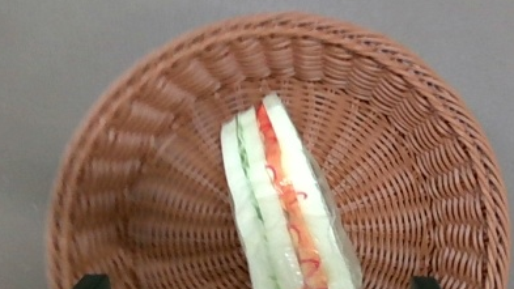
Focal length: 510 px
Advancing 5 centimetres: do the gripper fingertips stop short of the sandwich?
yes
As the frame is displayed, does the sandwich sit down or up from the round reddish-brown wicker basket at (140, 154)?
down
In the picture, is the round reddish-brown wicker basket at (140, 154) further left or further right than the sandwich?
left
If the camera-carrying gripper advances 30 centimetres, do the fingertips travel past the point even with the round reddish-brown wicker basket at (140, 154)?
yes
